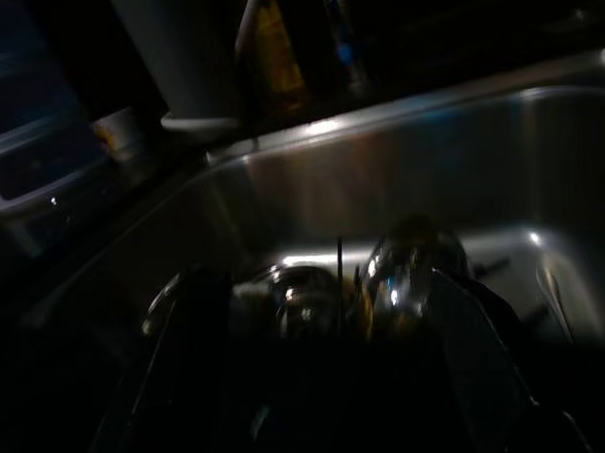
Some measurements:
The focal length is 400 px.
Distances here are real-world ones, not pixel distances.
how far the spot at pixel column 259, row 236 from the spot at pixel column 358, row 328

23.8 centimeters

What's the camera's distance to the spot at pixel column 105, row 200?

Depth: 49.4 centimeters.

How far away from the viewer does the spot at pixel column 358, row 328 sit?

The depth is 41.1 centimeters.

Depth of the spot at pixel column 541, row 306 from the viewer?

Roughly 39.7 centimeters from the viewpoint.

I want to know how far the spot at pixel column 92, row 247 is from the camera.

It's roughly 42.2 centimeters from the lens.

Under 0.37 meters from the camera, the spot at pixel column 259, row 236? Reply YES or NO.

NO

